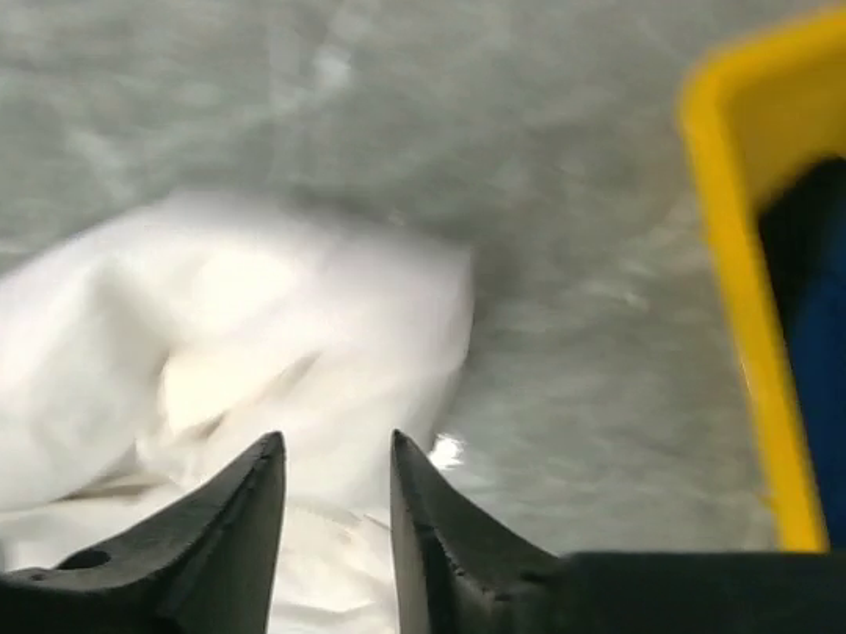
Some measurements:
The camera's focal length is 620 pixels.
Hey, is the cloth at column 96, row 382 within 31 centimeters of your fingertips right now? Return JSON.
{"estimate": true}
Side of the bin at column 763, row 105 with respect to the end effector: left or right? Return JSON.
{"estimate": "right"}
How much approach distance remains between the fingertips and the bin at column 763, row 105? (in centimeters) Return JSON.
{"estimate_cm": 16.4}
